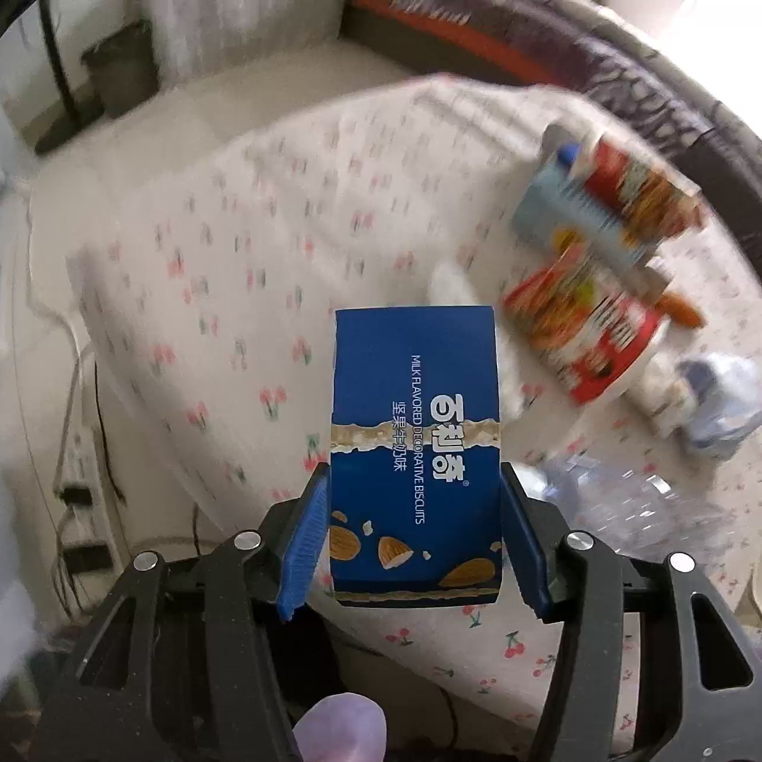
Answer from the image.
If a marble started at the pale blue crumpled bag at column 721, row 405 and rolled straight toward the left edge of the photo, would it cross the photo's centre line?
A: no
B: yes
B: yes
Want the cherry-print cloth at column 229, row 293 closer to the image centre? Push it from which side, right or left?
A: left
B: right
A: left
